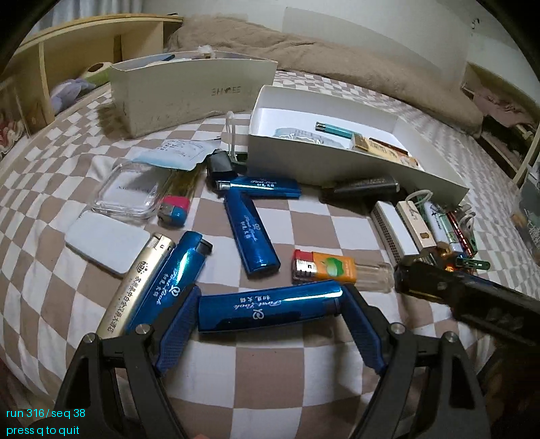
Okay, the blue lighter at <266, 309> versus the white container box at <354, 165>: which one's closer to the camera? the blue lighter
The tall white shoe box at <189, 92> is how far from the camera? ~26.1 centimeters
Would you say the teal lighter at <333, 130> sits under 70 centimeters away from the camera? yes
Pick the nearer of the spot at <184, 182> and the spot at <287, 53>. the spot at <184, 182>
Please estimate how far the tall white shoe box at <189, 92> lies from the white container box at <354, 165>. ~27.7 centimeters
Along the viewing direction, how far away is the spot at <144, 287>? ~10.5 centimeters
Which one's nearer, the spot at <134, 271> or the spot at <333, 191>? the spot at <134, 271>
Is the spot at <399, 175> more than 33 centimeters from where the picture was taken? no
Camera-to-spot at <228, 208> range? ~16.4 centimeters
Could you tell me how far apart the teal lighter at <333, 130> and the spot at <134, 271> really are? ~33.0 centimeters
